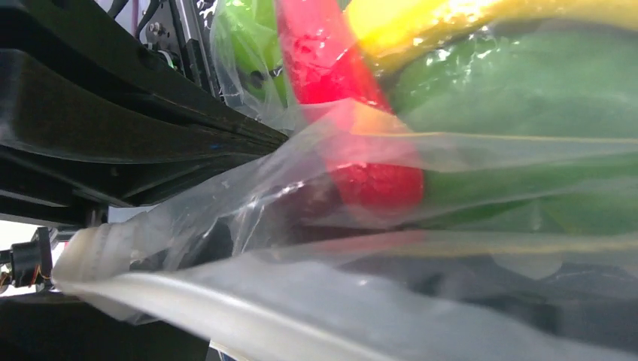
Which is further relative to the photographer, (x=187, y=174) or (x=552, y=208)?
(x=187, y=174)

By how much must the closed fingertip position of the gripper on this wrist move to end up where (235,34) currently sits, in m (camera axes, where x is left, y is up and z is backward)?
(0.034, 0.091, -0.011)

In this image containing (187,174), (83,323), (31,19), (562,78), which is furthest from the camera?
(187,174)

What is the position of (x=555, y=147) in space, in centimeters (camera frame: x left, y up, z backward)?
(-8.1, 1.3, -11.1)

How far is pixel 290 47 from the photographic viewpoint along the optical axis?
12.4cm

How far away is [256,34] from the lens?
0.501 feet

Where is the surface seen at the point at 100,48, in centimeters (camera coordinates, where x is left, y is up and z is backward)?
(6.5, 4.0, -9.6)

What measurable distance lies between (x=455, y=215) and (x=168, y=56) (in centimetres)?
36.0

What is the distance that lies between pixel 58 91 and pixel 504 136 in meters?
0.137

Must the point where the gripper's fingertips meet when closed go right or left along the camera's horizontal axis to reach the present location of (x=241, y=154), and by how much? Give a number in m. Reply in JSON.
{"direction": "left", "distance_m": 0.026}

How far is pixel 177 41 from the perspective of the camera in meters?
0.356

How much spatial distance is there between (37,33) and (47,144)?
0.094 feet

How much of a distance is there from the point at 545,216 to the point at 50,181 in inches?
6.66

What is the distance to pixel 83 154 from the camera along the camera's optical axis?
0.090m

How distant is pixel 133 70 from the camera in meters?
0.107

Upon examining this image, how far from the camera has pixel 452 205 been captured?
117mm

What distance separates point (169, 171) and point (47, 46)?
0.058m

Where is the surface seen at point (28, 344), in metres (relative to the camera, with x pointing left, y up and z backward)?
(0.044, -0.024, -0.049)

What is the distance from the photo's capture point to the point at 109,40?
10.0 centimetres

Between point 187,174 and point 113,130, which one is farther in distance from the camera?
point 187,174

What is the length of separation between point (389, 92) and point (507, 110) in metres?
0.042

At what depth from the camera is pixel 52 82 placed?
0.082 metres

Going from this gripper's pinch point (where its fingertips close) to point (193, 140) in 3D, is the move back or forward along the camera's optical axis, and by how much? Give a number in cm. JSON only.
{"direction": "back", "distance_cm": 2.5}

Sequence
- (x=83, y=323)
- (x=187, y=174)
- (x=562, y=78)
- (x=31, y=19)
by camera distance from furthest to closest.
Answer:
(x=187, y=174) → (x=562, y=78) → (x=31, y=19) → (x=83, y=323)

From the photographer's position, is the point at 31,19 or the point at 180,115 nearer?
the point at 31,19

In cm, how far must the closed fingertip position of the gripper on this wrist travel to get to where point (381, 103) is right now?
6.4

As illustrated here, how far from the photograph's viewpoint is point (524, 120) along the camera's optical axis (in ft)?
0.374
